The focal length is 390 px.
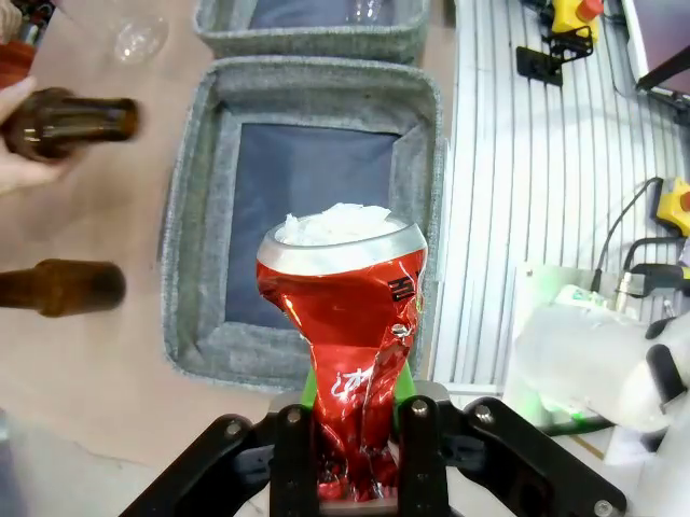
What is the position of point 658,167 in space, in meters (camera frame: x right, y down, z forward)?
(0.555, -0.172, 0.519)

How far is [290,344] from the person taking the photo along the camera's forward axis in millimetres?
370

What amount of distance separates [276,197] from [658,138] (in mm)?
674

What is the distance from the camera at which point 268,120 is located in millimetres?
382

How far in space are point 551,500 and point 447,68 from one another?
423 millimetres

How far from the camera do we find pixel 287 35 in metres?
0.296

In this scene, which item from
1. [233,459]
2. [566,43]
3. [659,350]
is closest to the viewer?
[233,459]

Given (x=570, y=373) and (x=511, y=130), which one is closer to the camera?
(x=570, y=373)

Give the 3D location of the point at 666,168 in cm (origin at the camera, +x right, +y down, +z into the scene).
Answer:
(58.1, -17.3, 51.9)

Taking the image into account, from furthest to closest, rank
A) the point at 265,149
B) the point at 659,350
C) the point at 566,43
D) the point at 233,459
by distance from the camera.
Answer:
the point at 566,43, the point at 265,149, the point at 659,350, the point at 233,459

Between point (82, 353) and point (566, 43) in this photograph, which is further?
point (566, 43)

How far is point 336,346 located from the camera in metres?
0.112

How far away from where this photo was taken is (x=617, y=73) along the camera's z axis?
525 mm

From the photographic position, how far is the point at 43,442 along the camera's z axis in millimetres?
383

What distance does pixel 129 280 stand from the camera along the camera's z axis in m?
0.385

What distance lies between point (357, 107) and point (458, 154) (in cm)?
21.4

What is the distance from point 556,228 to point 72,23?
782 millimetres

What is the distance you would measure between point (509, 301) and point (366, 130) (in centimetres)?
31.1

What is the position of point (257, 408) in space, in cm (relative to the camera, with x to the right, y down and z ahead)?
(-9.2, 15.1, 38.3)

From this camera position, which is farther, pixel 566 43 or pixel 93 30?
pixel 566 43

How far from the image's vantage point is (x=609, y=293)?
0.473 m

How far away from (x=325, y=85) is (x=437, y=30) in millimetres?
168

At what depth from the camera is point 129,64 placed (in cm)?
38.9
